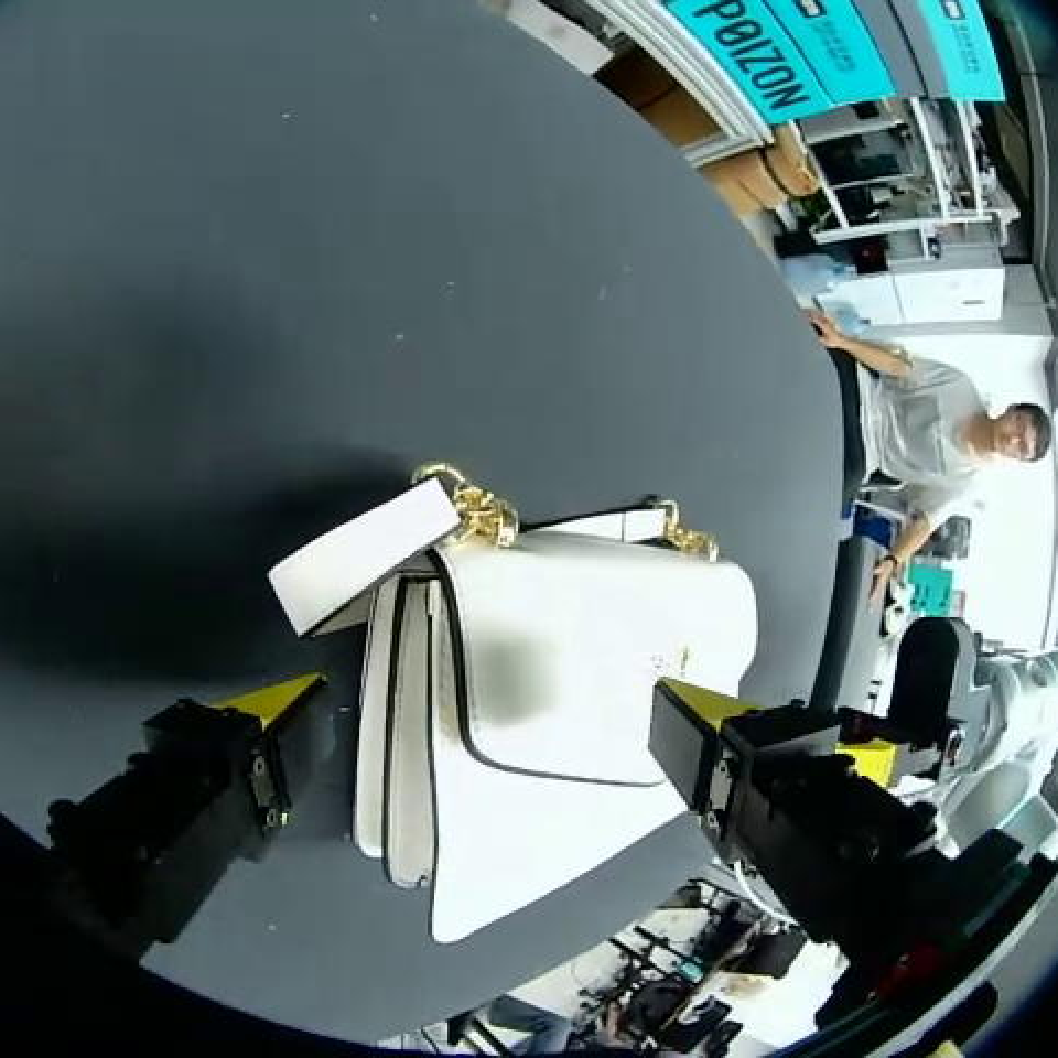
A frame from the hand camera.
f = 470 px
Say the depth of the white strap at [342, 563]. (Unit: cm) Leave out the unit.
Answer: 11
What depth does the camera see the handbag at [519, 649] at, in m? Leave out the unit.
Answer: 0.12
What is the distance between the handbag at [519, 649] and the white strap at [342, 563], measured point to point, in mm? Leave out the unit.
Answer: 52
